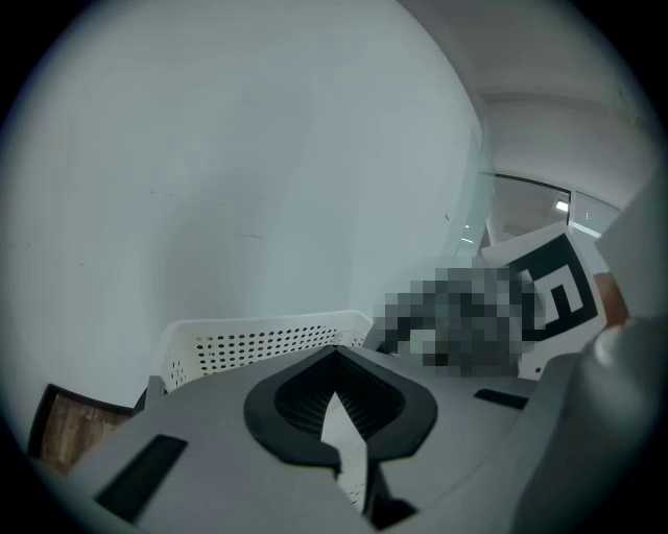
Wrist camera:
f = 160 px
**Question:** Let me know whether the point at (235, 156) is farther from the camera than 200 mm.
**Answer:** yes

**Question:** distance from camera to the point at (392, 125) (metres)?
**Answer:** It's 0.467 m away.

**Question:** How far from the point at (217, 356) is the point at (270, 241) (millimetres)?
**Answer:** Around 316 mm.

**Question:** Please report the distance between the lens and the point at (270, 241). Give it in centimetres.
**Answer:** Its depth is about 42.7 cm.

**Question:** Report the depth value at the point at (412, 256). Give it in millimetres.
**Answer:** It's 815 mm away.

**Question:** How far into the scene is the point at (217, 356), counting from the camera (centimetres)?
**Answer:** The camera is 19.3 cm from the point at (217, 356).

